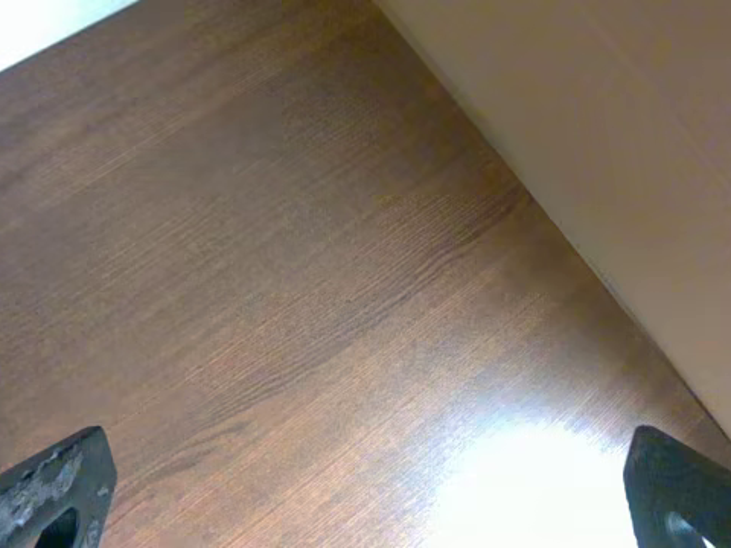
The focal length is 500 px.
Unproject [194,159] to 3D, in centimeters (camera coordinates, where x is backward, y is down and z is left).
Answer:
(-49.6, -11.5, 17.1)

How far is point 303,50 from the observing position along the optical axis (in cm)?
53.5

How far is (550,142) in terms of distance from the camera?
1.520 ft

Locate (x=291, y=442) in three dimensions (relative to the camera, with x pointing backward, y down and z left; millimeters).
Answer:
(-453, 154, 67)

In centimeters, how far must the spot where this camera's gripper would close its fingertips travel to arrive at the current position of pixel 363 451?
38.7

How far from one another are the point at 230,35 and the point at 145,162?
6.57 inches

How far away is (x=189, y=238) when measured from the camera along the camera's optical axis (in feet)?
1.573

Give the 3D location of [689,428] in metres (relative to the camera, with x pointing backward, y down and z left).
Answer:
(-0.502, 0.160, -0.336)

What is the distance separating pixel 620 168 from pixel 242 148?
0.355m

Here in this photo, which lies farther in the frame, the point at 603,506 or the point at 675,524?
the point at 603,506

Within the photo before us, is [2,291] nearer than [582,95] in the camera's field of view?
No

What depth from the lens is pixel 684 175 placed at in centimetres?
36.2

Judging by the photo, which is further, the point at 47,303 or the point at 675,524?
the point at 47,303

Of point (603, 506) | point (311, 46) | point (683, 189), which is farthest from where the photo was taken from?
point (311, 46)

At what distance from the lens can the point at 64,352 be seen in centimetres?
44.5

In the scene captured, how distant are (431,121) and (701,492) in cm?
50.6

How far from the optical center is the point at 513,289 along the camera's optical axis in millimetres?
509

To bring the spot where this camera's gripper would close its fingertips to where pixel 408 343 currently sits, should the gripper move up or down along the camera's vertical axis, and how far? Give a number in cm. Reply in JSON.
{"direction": "down", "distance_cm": 3.3}

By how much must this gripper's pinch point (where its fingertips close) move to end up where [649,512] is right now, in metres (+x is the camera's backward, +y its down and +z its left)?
(0.009, 0.008, -0.049)

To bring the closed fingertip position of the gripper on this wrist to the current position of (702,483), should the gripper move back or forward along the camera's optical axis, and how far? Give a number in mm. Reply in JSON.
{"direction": "back", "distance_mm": 22}

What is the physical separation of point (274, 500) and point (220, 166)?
0.321m

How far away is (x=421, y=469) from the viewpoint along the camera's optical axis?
1.519 feet

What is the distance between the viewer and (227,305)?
18.55 inches

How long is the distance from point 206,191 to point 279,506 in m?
0.305

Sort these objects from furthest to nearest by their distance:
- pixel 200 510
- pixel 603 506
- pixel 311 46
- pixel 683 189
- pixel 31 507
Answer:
pixel 311 46
pixel 603 506
pixel 200 510
pixel 683 189
pixel 31 507

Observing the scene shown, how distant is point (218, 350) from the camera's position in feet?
1.515

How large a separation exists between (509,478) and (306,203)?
33.4cm
